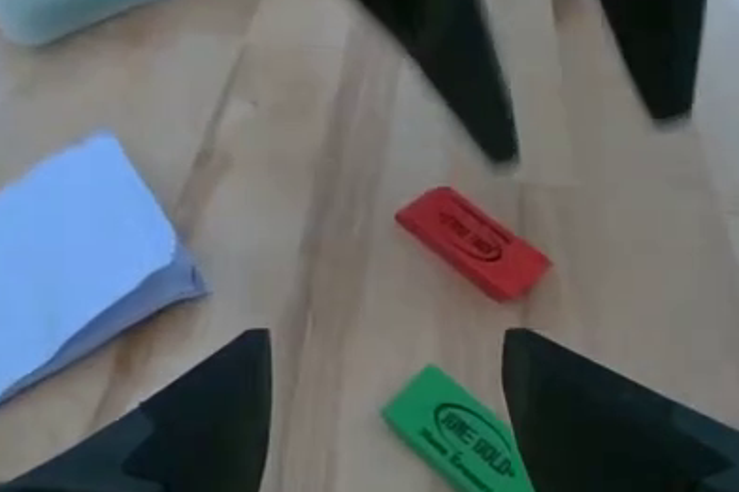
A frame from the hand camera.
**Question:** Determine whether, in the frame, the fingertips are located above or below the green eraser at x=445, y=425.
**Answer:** above

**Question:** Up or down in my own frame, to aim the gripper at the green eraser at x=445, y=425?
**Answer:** down

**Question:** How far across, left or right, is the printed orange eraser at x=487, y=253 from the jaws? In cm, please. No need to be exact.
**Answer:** 4 centimeters right

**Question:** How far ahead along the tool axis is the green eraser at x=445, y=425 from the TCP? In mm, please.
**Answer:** 36 millimeters

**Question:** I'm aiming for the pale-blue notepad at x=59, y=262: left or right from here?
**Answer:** left

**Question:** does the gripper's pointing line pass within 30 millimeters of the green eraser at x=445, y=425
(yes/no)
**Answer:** no

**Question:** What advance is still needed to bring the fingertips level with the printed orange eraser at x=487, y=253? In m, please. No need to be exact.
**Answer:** 0.08 meters

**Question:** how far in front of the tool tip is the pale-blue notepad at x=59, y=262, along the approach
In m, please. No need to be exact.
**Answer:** 0.08 meters

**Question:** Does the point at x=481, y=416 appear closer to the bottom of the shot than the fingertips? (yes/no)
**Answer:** yes

